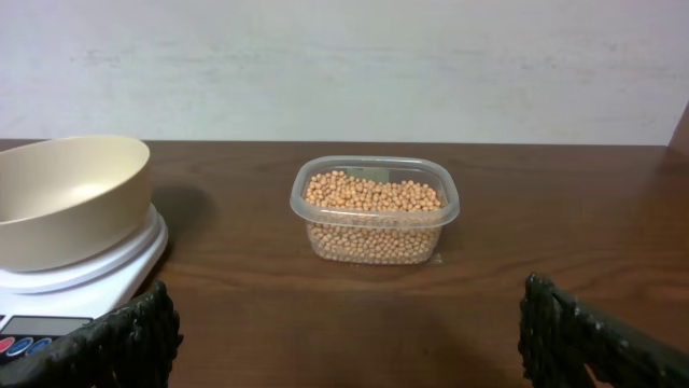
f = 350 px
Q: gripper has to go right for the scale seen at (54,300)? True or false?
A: false
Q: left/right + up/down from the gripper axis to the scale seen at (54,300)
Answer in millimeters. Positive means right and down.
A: [-240, 131]
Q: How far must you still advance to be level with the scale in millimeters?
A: 152
